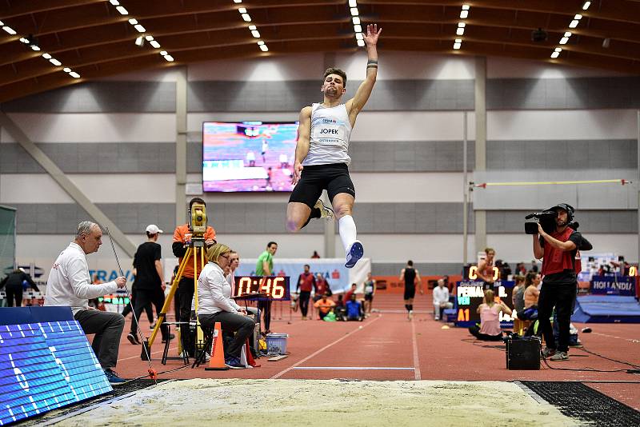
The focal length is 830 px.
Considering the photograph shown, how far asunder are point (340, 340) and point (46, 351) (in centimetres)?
933

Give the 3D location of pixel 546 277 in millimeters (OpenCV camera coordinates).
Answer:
(2713, 770, 9875)

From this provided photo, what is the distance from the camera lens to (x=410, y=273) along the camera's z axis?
2689 centimetres

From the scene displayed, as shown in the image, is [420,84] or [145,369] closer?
[145,369]

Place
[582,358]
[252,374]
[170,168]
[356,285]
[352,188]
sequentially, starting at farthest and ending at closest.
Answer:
1. [170,168]
2. [356,285]
3. [582,358]
4. [252,374]
5. [352,188]

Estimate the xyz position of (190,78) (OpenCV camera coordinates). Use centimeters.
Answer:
(-561, -581, 3559)

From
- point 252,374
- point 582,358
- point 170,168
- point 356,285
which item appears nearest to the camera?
point 252,374

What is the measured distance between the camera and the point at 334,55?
35031mm

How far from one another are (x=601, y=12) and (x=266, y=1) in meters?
11.3

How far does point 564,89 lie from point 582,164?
321cm

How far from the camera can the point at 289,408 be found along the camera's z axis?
536 cm

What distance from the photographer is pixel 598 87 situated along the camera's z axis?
3447cm

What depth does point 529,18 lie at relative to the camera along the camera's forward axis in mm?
29828

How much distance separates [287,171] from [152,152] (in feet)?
20.0

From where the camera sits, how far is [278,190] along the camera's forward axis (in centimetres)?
3447

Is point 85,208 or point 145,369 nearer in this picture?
point 145,369

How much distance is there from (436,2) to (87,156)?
16.6 metres

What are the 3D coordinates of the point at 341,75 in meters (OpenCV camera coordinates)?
(0.19, -1.22, 7.28)

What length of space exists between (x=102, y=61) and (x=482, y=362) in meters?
26.9

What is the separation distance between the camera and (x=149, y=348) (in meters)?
8.45

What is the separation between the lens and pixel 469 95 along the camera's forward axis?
34781mm

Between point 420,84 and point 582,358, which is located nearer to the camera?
point 582,358

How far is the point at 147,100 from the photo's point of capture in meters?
35.6
